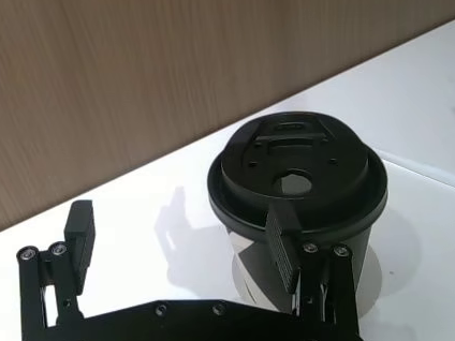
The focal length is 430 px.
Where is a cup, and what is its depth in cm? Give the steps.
Position in the image: (297, 189)
Endpoints: (227, 228), (386, 179)
Span in pixels = √((386 − 227)² + (228 − 179)²) = 166 px
Physical span ≈ 7.7 cm
Depth = focal length × physical span / span in pixels = 430 × 7.7 / 166 = 19.9 cm
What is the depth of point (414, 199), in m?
0.317
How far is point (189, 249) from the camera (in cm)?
32.4
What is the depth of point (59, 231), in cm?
36.9
